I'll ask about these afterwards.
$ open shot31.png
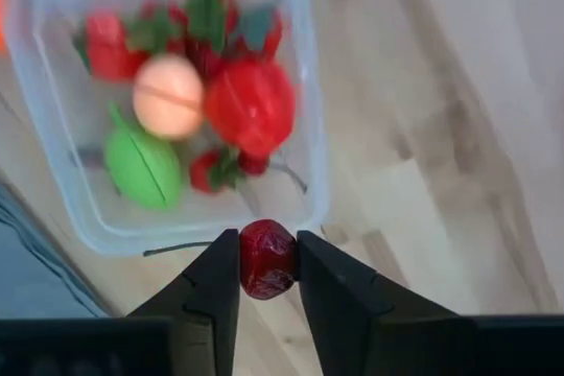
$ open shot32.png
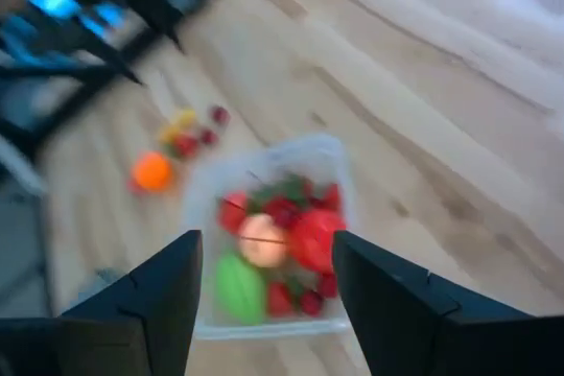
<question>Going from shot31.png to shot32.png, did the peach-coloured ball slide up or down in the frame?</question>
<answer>down</answer>
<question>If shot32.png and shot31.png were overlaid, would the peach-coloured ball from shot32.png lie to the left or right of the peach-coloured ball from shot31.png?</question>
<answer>right</answer>
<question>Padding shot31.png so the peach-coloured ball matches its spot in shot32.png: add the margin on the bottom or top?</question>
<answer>top</answer>
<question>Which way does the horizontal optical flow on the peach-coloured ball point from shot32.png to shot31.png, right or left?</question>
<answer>left</answer>
